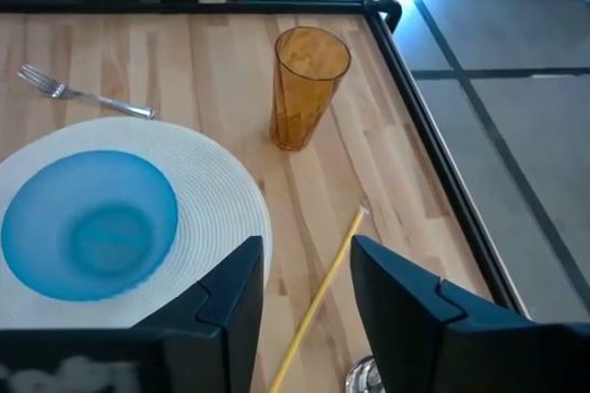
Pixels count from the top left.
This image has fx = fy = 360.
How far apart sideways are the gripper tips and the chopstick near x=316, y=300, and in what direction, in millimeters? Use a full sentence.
The off-center distance of the chopstick near x=316, y=300 from the gripper centerline is 32 millimeters right.
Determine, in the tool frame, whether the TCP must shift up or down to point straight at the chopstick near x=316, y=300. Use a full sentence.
In the tool frame, the vertical direction toward the chopstick near x=316, y=300 is down.
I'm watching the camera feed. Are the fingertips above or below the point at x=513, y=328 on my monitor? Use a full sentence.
The fingertips appear above the point at x=513, y=328 in the image.
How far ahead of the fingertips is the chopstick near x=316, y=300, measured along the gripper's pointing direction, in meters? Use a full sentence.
Along where the gripper points, the separation between its tips and the chopstick near x=316, y=300 is 0.266 meters.
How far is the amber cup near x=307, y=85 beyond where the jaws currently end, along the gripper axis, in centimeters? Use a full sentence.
The approach-axis offset between the TCP and the amber cup near x=307, y=85 is 32.7 centimeters.
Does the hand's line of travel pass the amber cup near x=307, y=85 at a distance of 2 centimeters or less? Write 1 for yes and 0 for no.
0
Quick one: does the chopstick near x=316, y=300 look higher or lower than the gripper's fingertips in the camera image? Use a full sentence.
In the camera image, the chopstick near x=316, y=300 appears lower than the gripper's fingertips.
